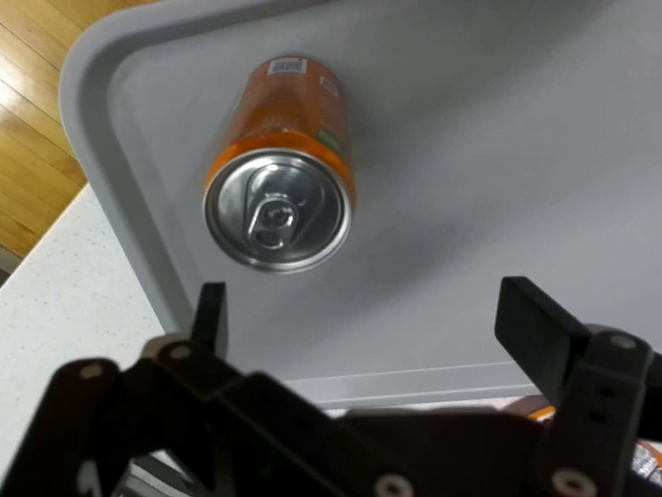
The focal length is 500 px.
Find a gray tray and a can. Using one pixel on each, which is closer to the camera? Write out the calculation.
Gray tray: at (528, 99), depth ~ 25.1 cm
Can: at (280, 187), depth ~ 17.5 cm
Compare the depths: 17.5 < 25.1
Closer to the camera: can
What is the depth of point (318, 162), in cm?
16.9
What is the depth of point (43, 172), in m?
1.332
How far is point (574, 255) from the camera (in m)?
0.304
